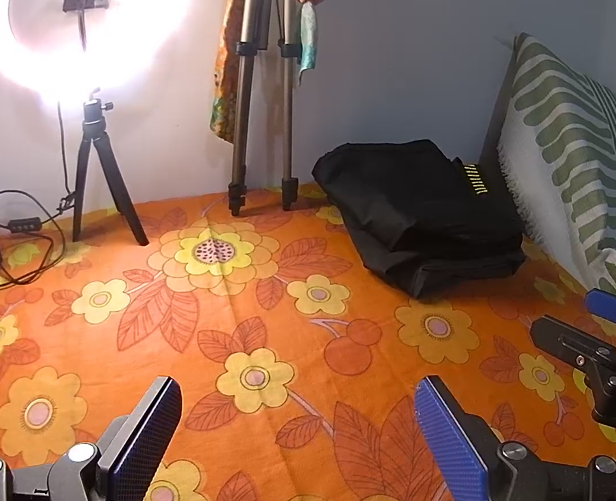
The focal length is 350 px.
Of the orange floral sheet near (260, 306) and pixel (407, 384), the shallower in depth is pixel (407, 384).
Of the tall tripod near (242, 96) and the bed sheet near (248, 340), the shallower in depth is the bed sheet.
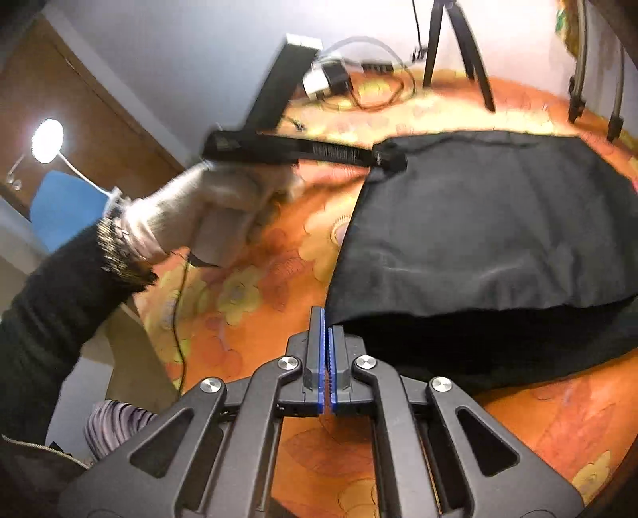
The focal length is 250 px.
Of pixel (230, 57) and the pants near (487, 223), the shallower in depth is the pants near (487, 223).
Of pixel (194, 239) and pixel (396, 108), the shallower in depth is pixel (194, 239).
